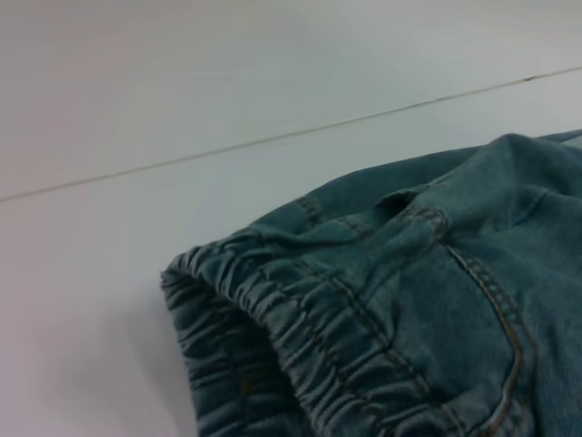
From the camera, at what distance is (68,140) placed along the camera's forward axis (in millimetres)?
402

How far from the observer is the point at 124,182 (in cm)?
36.2

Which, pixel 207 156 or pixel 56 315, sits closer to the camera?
pixel 56 315

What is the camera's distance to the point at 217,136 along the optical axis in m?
0.415

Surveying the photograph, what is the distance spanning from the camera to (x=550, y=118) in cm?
45.9

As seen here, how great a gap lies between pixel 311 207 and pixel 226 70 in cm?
24.3

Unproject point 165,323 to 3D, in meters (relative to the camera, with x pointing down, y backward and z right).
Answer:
(0.052, -0.281, -0.060)

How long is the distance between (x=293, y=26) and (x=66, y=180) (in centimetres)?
35.5

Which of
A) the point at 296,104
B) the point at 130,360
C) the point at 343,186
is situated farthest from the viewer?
the point at 296,104

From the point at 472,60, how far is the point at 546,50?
94 millimetres

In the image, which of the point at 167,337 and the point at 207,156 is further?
the point at 207,156

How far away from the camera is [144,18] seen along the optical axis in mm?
624

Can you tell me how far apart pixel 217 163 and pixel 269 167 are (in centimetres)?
3.6

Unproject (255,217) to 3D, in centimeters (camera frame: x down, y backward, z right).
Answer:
(-0.2, -33.8, -1.8)

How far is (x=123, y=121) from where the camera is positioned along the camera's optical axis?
42.9cm

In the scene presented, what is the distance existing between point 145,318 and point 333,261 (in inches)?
3.91

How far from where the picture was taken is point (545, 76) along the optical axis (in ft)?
1.733

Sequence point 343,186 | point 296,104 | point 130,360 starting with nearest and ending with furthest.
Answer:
point 130,360 → point 343,186 → point 296,104

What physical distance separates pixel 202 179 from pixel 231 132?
68 millimetres

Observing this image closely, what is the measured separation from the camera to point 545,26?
2.134 feet

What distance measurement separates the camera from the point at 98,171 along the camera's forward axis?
37.1cm

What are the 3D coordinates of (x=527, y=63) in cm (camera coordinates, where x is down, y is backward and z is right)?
(-15.6, -55.4, 24.1)

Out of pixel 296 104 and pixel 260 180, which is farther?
pixel 296 104
